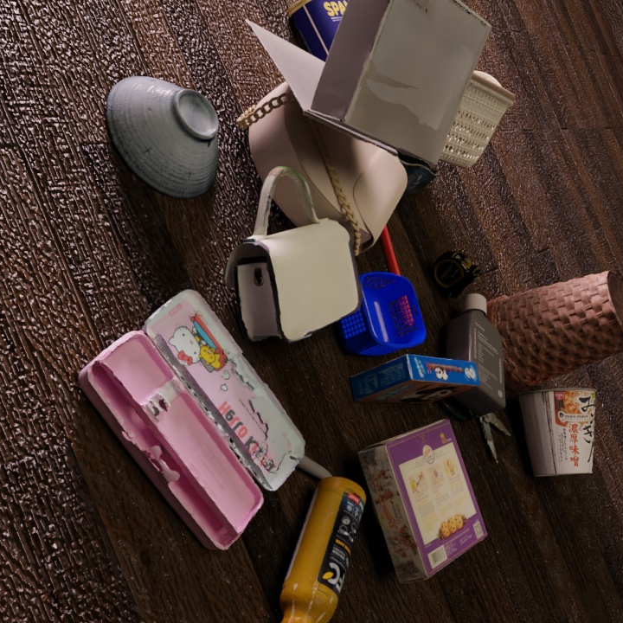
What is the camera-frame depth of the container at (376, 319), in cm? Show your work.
Opposite edges: (337, 326), (425, 326)
Physical size across the view: about 10.7 cm
Apparent size = 425 - 337 = 88 px
Focal length: about 790 px
Distance = focal length * physical size / apparent size = 790 * 10.7 / 88 = 96.1 cm
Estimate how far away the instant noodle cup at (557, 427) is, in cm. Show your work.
Opposite edges: (557, 388), (557, 475)
Physical size across the view: about 13.2 cm
Apparent size = 475 - 388 = 87 px
Distance = focal length * physical size / apparent size = 790 * 13.2 / 87 = 119.9 cm
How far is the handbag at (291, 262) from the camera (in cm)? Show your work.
Opposite edges: (288, 166), (288, 342)
Physical size across the view: about 18.7 cm
Apparent size = 342 - 166 = 176 px
Distance = focal length * physical size / apparent size = 790 * 18.7 / 176 = 83.9 cm
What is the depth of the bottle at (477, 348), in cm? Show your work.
Opposite edges: (472, 293), (477, 416)
Physical size across the view: about 17.3 cm
Apparent size = sqrt((477 - 472)^2 + (416 - 293)^2) = 123 px
Distance = focal length * physical size / apparent size = 790 * 17.3 / 123 = 111.1 cm
